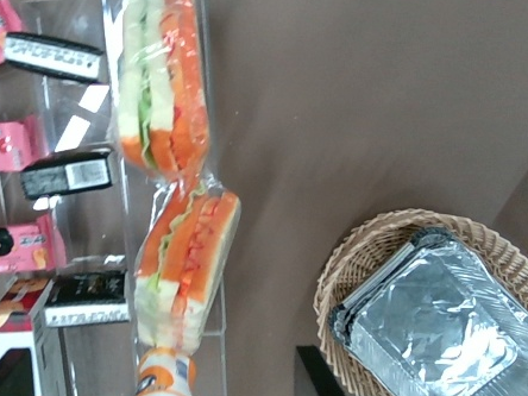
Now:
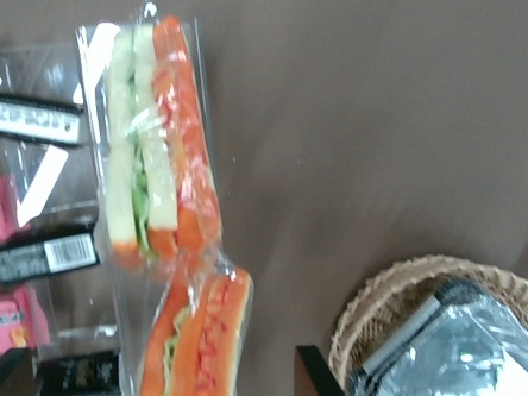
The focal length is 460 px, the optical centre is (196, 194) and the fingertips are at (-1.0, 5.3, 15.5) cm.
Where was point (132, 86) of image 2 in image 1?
[144, 24]
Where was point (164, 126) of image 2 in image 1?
[168, 55]
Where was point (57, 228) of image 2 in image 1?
[77, 155]
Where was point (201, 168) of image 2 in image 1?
[196, 90]
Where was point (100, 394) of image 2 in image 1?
[107, 300]
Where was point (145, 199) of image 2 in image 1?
[148, 108]
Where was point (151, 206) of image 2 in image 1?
[153, 113]
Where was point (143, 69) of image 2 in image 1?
[153, 11]
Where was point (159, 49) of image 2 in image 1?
out of view
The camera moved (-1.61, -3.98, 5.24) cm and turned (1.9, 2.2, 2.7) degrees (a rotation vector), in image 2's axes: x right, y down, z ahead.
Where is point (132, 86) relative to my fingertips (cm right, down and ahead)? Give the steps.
Match in image 1: (144, 24)
Lens distortion: small
Without the rotation = (144, 24) rotated by (-1.9, -2.2, -2.7) degrees = (119, 43)
Parallax in y = 43 - 86 = -43 px
Pixels from centre = 43 - 194 = -151 px
Depth = (focal length * move down - pixels from centre * move ahead) / parallax = (460 * (-3.98) - (-151) * 5.24) / (-43) = (-1830.8 - (-791.24)) / (-43) = -1039.56 / (-43) = 24.2 cm
Right of the camera = (x - centre x) * depth / focal length = (132 - 196) * 24.2 / 460 = -3.4 cm
Down from the camera = (y - centre y) * depth / focal length = (86 - 194) * 24.2 / 460 = -5.7 cm
From the fingertips = (right, down, depth) - fingertips = (-3.4, -5.7, 24.2) - (-1.0, 5.3, 15.5) = (-2.4, -11.0, 8.7) cm
Between the fingers? no
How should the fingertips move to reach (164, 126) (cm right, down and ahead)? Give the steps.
Match in image 1: (168, 55)
Lens distortion: small
Without the rotation = (168, 55) rotated by (-1.9, -2.2, -2.7) degrees = (144, 73)
Parallax in y = 73 - 126 = -53 px
Pixels from centre = 73 - 194 = -121 px
Depth = (focal length * move down - pixels from centre * move ahead) / parallax = (460 * (-3.98) - (-121) * 5.24) / (-53) = (-1830.8 - (-634.04)) / (-53) = -1196.76 / (-53) = 22.6 cm
Right of the camera = (x - centre x) * depth / focal length = (164 - 196) * 22.6 / 460 = -1.6 cm
Down from the camera = (y - centre y) * depth / focal length = (126 - 194) * 22.6 / 460 = -3.3 cm
From the fingertips = (right, down, depth) - fingertips = (-1.6, -3.3, 22.6) - (-1.0, 5.3, 15.5) = (-0.6, -8.6, 7.1) cm
Between the fingers? no
